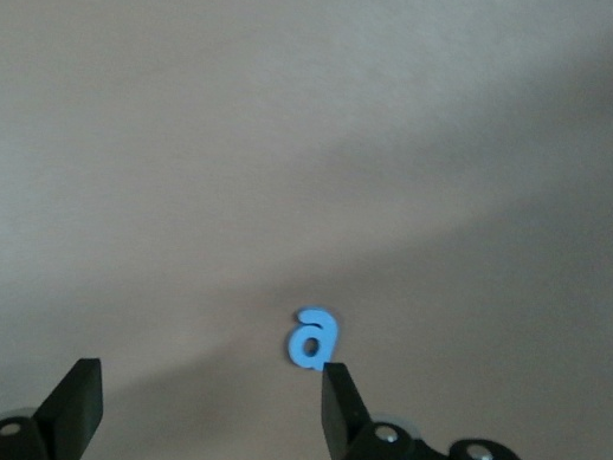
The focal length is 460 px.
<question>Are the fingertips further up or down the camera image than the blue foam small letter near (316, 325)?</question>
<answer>Down.</answer>
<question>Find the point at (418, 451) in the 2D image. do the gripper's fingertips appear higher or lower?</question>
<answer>Higher.</answer>
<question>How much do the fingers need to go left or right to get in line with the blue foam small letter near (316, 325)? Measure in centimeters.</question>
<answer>5.2 centimeters to the right.</answer>
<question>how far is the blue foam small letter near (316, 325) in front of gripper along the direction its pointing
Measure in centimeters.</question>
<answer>Approximately 8.7 centimeters.</answer>
